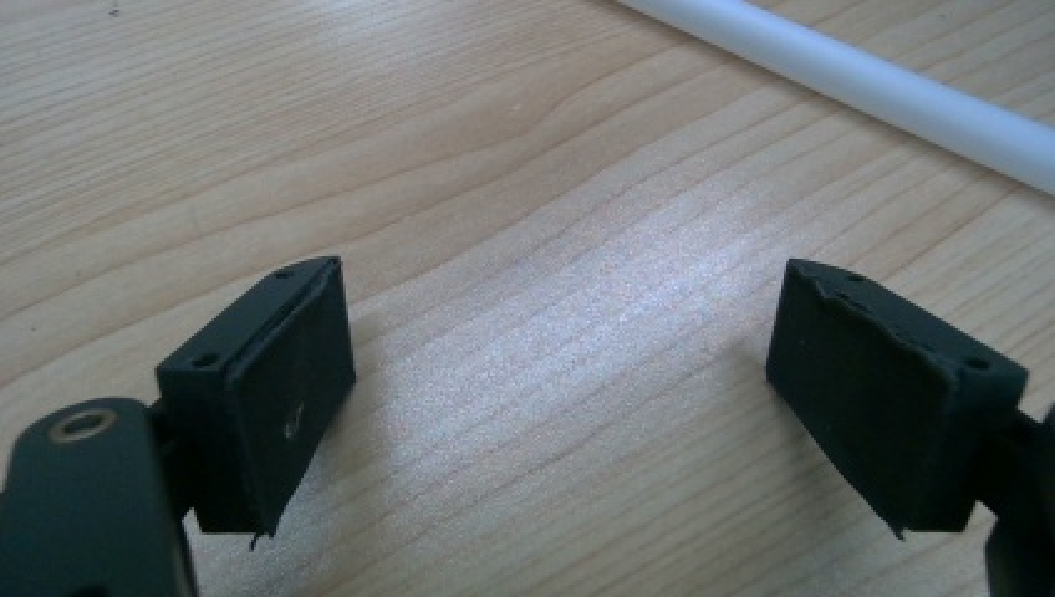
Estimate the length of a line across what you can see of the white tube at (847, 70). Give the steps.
Actual span ≈ 1.3 cm
Edges: (836, 98), (857, 47)
Span in the image = √((857 − 836)² + (98 − 47)²) = 55 px
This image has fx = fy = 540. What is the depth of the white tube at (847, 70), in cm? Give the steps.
Depth = focal length × actual span / span in the image = 540 × 1.3 / 55 = 12.8 cm
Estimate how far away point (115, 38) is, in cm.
13.9
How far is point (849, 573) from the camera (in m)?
0.090
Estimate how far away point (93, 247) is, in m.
0.113
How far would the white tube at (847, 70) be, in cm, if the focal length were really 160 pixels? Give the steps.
Depth = focal length × actual span / span in the image = 160 × 1.3 / 55 = 3.8 cm
